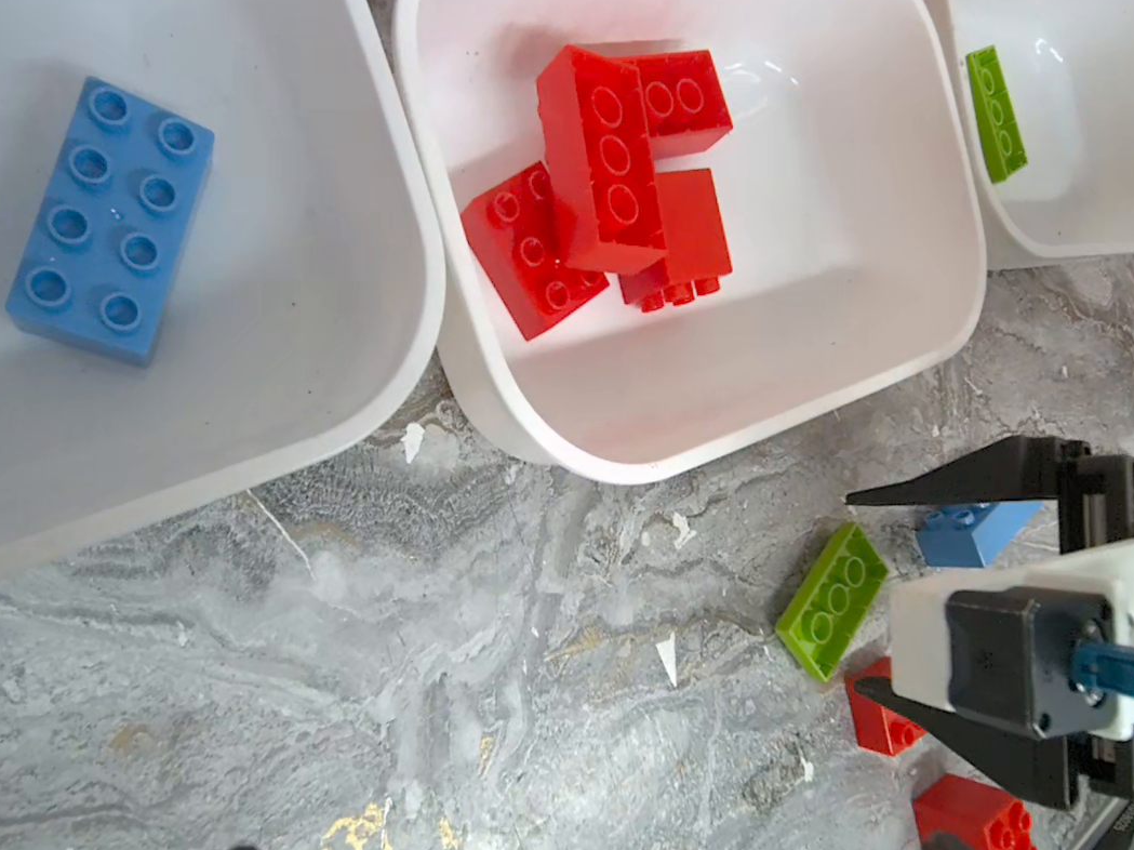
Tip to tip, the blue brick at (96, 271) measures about 64 mm.
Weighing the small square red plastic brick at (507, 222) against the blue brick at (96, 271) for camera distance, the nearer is the blue brick.
